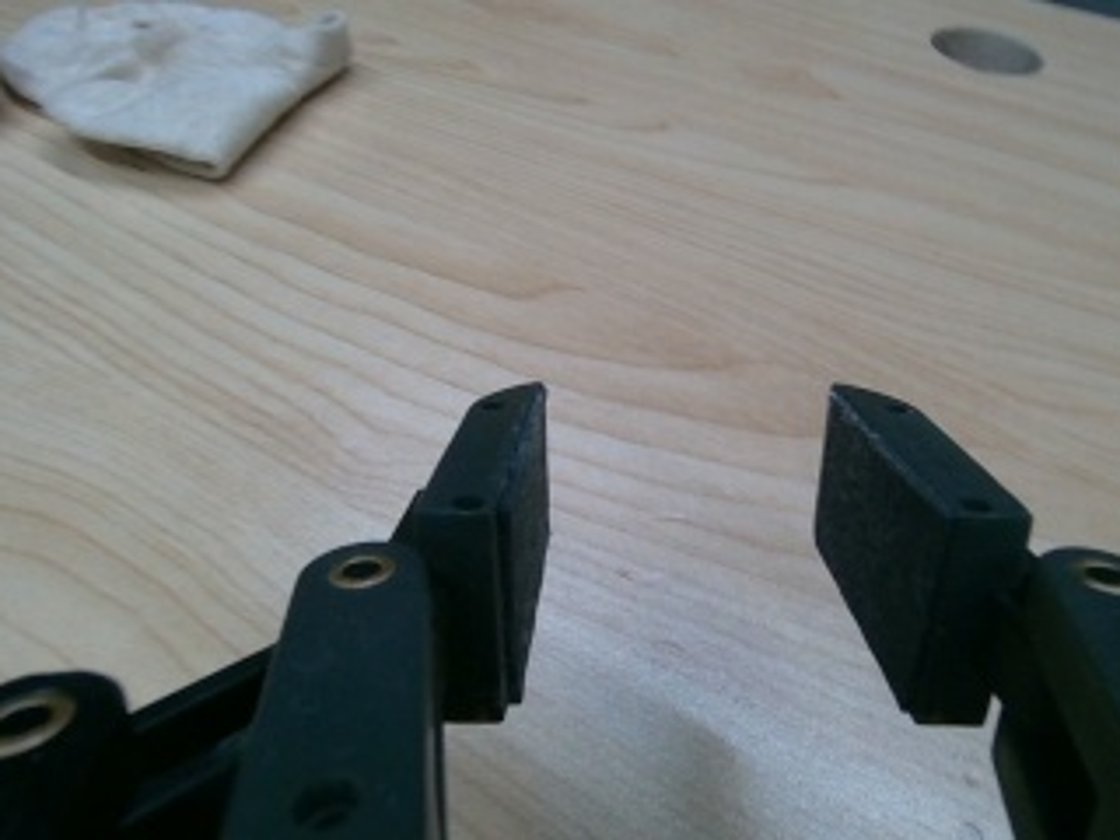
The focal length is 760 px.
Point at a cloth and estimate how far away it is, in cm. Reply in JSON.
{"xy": [166, 78], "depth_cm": 23.0}
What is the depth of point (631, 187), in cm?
23.8
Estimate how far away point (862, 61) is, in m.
0.32
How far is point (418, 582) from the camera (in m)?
0.07
